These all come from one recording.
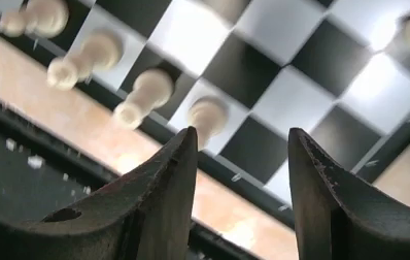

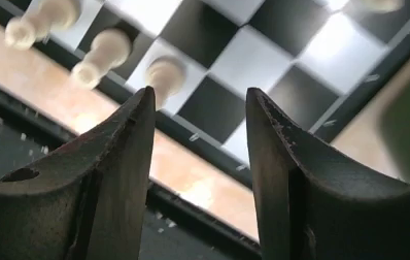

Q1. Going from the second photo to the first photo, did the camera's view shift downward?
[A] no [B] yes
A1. A

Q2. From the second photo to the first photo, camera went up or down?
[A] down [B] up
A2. B

